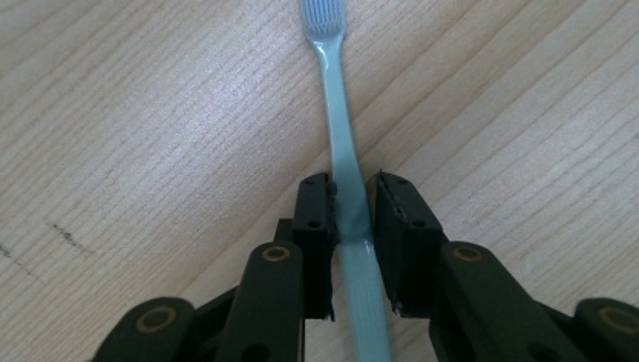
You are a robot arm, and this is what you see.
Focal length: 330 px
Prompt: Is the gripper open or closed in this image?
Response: Slightly open.

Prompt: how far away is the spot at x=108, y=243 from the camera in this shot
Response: 114 mm

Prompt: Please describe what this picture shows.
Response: The picture shows a black gripper positioned around a light blue toothbrush on a pale surface with a wood-grain pattern.

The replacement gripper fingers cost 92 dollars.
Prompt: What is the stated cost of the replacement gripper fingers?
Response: The stated cost of the replacement gripper fingers is 92 dollars.

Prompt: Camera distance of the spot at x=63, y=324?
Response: 122 mm

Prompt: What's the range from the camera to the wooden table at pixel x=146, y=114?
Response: 103 mm

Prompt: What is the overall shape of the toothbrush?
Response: The toothbrush is long and slender.

